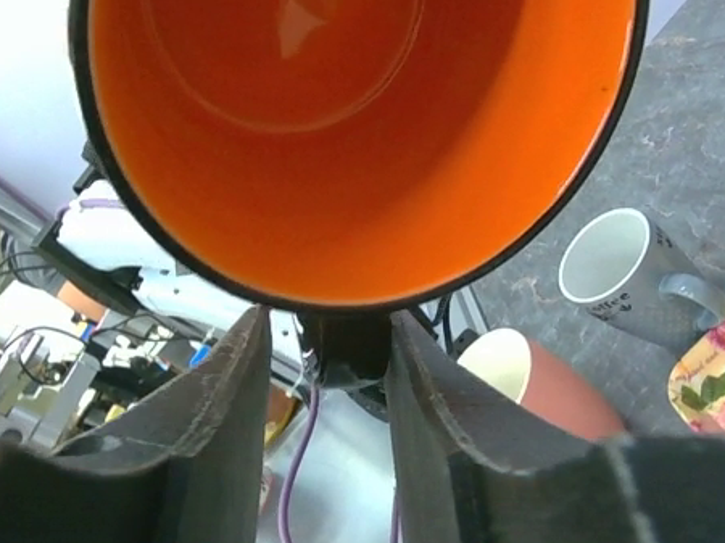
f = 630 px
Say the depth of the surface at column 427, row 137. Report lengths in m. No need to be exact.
0.15 m
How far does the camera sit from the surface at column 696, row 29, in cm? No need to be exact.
60 cm
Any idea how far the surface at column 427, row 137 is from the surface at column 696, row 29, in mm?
578 mm
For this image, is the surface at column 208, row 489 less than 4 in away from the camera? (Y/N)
Y
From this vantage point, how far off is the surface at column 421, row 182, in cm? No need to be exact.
14 cm
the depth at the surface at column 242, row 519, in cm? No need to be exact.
11 cm
